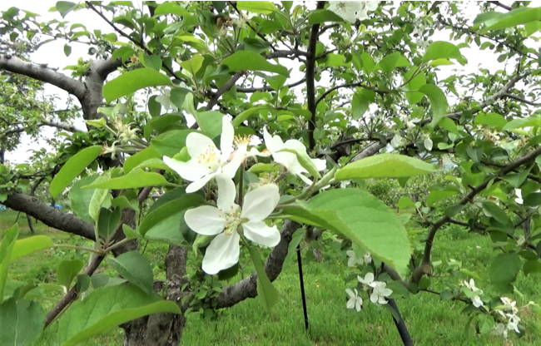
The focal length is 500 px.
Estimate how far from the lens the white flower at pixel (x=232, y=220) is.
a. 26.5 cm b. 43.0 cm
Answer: a
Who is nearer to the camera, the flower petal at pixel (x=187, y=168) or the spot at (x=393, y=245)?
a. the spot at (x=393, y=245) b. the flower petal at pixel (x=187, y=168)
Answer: a
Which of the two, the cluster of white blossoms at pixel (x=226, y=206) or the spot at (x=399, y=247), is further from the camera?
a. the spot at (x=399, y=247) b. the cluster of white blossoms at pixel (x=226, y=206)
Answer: b
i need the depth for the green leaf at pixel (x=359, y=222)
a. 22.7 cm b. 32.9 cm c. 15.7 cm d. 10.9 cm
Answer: a
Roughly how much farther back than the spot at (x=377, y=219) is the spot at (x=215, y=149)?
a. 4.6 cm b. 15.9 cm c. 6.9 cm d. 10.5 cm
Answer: a
